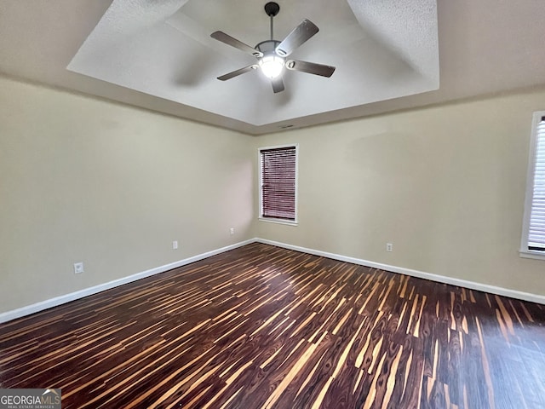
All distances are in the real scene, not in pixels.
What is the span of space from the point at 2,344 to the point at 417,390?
3303 millimetres

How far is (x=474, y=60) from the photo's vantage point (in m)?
2.08

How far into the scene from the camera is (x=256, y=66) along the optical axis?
2.21 m

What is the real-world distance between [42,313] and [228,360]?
7.17ft

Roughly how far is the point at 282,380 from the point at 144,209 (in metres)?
2.80

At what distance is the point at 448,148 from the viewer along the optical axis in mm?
2928

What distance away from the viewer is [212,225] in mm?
4188

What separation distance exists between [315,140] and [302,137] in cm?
28

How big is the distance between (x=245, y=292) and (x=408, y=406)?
1.87 meters

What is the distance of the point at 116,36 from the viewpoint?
1962 millimetres

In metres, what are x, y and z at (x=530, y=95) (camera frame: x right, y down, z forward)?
(2.86, -1.21, 2.47)

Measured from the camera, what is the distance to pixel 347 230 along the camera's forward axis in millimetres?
3846

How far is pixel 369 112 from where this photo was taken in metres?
3.32

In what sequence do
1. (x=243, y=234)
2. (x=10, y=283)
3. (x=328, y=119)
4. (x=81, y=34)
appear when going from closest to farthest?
(x=81, y=34), (x=10, y=283), (x=328, y=119), (x=243, y=234)

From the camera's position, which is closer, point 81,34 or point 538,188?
point 81,34

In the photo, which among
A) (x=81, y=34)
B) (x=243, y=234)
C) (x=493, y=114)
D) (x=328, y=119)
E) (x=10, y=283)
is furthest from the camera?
(x=243, y=234)

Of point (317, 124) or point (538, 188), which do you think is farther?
point (317, 124)

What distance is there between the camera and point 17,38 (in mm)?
1757

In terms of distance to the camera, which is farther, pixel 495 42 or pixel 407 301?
pixel 407 301

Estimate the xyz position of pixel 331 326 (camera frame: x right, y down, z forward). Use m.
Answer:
(0.57, 1.18, 2.16)

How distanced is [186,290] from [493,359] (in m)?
3.07

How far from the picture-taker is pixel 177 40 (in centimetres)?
247

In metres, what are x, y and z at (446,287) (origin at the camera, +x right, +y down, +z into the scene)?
(2.29, 1.09, 2.94)
